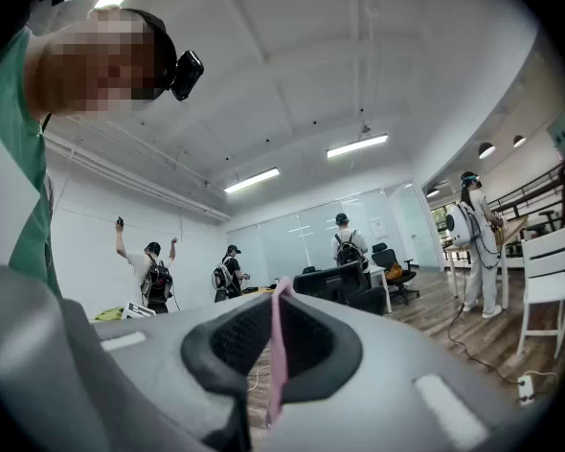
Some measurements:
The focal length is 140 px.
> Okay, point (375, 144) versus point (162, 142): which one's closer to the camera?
point (162, 142)
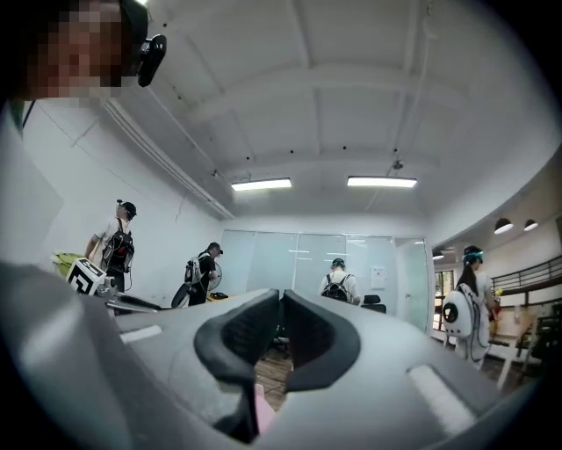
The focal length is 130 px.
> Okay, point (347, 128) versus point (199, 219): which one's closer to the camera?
point (347, 128)
